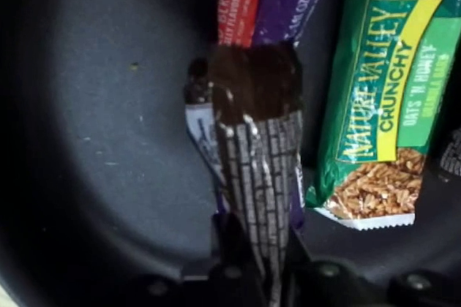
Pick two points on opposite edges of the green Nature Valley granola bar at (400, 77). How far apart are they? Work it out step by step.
True size ≈ 4.2 cm
Edges: (333, 65), (444, 86)
Apparent size = √((444 - 333)² + (86 - 65)²) = 113 px
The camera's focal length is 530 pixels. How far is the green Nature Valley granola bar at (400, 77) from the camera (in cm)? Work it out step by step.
Distance = focal length × true size / apparent size = 530 × 4.2 / 113 = 19.7 cm
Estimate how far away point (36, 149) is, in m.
0.221
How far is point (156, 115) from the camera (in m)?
0.227
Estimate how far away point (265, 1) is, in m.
0.174
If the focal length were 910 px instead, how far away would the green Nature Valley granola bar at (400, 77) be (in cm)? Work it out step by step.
Distance = focal length × true size / apparent size = 910 × 4.2 / 113 = 33.8 cm
